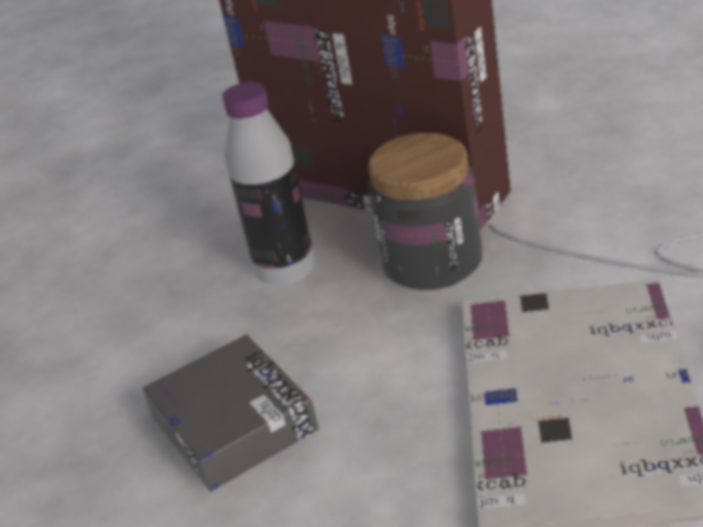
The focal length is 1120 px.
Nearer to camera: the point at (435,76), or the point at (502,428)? It looks like the point at (502,428) is nearer.
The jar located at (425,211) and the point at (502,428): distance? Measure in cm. Just about 17.1 cm.
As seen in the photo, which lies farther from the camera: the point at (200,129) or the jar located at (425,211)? The point at (200,129) is the more distant one.
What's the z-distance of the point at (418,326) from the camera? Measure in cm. It's about 80.0 cm away.
